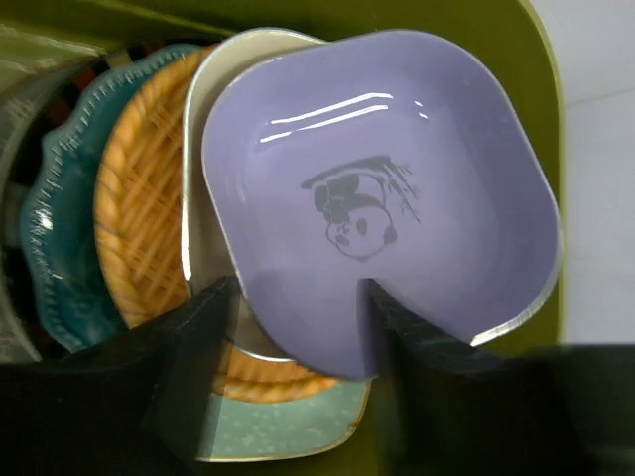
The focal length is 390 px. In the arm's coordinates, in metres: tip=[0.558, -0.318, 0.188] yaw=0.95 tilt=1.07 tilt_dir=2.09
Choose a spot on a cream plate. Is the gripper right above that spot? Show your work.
Cream plate: at (194, 188)
Going straight down, the gripper lands at: (220, 277)
Gap right in the image ≈ -0.032 m
Gap up in the image ≈ 0.038 m
Image right, in the arm's axes = (cos(yaw), sin(yaw)) = (cos(0.95), sin(0.95)) = (0.582, 0.813)
Image up, in the arm's axes = (-sin(yaw), cos(yaw)) = (-0.813, 0.582)
Move = gap right × image right + gap up × image up = -0.032 × (0.582, 0.813) + 0.038 × (-0.813, 0.582) = (-0.050, -0.004) m
Target = tip + move = (0.558, -0.318) + (-0.050, -0.004) = (0.508, -0.322) m
Length of the move = √((-0.050)² + (-0.004)²) = 0.050 m
Lined up (within 0.02 m)? 0.050 ≥ 0.02, so no
